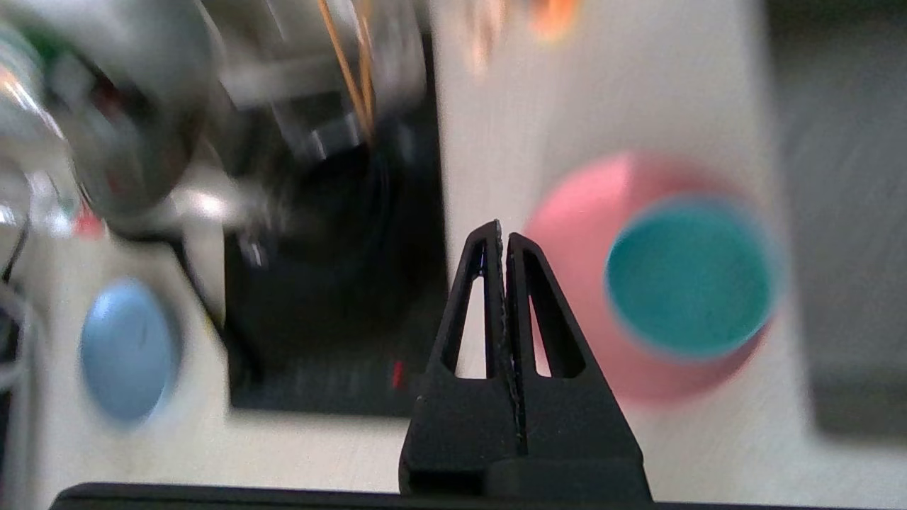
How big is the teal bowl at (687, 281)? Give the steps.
Real size ≈ 12.6 cm
Endpoints: (623, 325), (763, 231)
Size in the image = √((763 − 623)² + (325 − 231)²) = 169 px
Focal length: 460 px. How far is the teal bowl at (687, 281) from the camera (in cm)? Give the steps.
Depth = focal length × real size ÷ size in the image = 460 × 12.6 ÷ 169 = 34.3 cm
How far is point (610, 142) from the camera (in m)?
0.399
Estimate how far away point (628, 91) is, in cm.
39.7
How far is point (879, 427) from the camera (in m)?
0.327
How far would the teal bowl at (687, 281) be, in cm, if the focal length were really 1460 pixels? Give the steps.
Depth = focal length × real size ÷ size in the image = 1460 × 12.6 ÷ 169 = 108.9 cm
